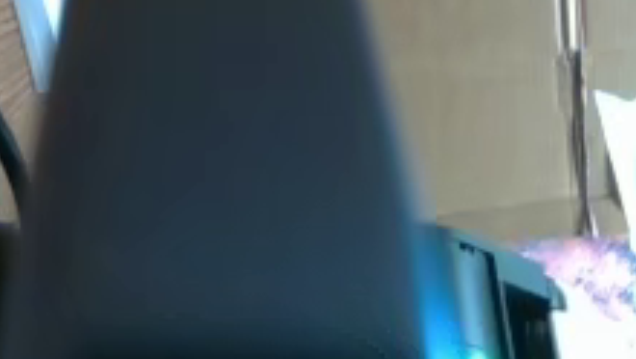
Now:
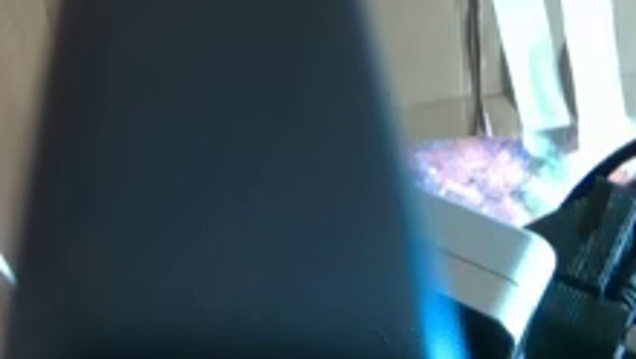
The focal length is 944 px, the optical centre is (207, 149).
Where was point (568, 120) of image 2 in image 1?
out of view
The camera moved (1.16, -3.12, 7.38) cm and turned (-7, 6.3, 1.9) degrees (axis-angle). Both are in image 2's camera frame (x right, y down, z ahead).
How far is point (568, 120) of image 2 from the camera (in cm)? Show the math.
Same point in image 1: out of view, so can't triangulate
Depth by eye ≈ 103.1 cm
